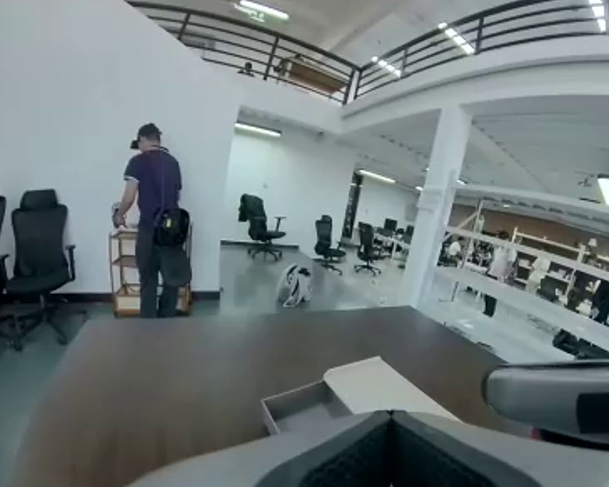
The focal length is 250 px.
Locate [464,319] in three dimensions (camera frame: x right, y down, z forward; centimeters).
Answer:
(159.3, 74.4, 210.1)

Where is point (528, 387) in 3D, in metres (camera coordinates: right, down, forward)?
(0.110, 0.072, 0.080)

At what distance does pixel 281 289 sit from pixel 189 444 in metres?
2.519

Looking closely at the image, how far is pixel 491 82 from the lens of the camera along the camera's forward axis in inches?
67.92

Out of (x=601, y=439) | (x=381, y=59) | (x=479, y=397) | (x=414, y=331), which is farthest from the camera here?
(x=381, y=59)

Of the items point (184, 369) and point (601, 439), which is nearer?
point (601, 439)

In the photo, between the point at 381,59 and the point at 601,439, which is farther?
the point at 381,59

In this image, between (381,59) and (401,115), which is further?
(381,59)

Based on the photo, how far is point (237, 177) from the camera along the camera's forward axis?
522.2 cm

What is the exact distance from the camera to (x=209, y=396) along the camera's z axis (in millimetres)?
454

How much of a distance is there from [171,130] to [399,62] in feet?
11.686

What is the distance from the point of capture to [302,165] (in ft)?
18.319

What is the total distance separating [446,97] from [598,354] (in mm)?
2764

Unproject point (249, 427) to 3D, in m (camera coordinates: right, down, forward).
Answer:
(-0.116, 0.313, 0.383)

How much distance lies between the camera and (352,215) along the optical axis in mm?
6684

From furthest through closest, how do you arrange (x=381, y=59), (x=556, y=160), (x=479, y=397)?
(x=381, y=59) > (x=556, y=160) > (x=479, y=397)

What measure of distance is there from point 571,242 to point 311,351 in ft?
21.871

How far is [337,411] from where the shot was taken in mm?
395

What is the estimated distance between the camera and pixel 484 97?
1.793 m

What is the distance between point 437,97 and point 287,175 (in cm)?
361.9

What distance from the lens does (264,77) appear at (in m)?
4.000

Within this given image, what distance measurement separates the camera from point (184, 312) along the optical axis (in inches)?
90.81

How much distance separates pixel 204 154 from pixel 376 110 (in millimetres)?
2384
